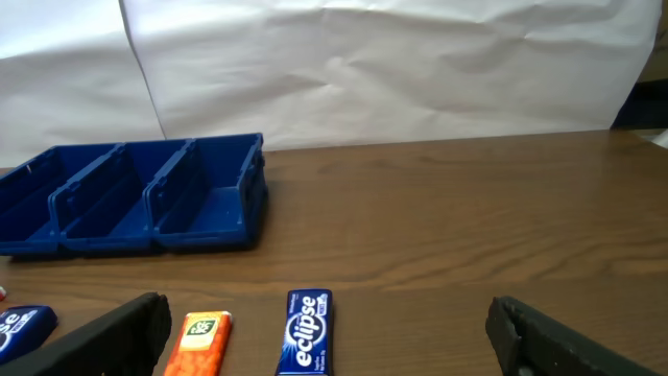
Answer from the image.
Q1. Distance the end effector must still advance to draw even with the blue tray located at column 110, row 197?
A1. 28.3 centimeters

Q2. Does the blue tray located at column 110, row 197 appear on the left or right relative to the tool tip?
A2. left

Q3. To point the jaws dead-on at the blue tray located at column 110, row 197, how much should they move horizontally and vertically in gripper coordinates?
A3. left 27.7 centimeters and down 13.0 centimeters

